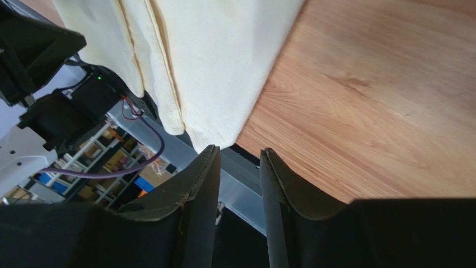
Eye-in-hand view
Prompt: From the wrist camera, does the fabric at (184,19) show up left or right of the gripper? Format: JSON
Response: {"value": "left"}

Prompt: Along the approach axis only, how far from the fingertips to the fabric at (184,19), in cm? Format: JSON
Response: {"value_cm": 10.5}

